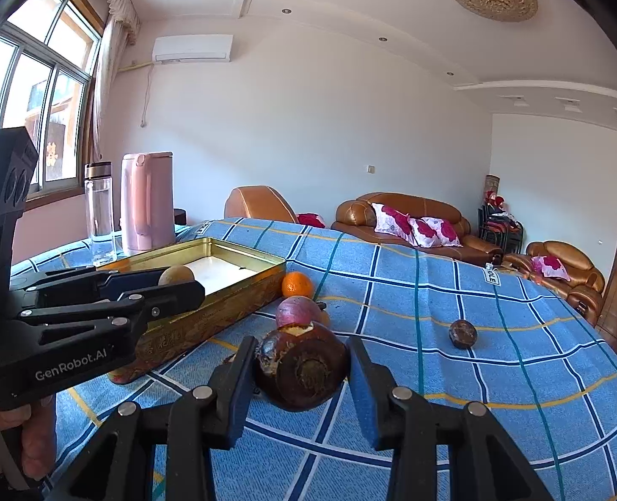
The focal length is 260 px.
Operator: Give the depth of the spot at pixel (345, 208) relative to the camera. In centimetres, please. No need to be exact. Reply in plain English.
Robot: In camera coordinates, the spot at pixel (345, 208) has a depth of 279 cm.
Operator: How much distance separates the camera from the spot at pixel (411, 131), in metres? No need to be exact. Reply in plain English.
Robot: The spot at pixel (411, 131) is at a depth of 2.98 m.
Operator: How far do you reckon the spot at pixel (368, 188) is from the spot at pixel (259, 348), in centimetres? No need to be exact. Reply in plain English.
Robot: The spot at pixel (368, 188) and the spot at pixel (259, 348) sit about 310 cm from each other.
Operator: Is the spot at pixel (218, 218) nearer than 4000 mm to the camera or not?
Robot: Yes.
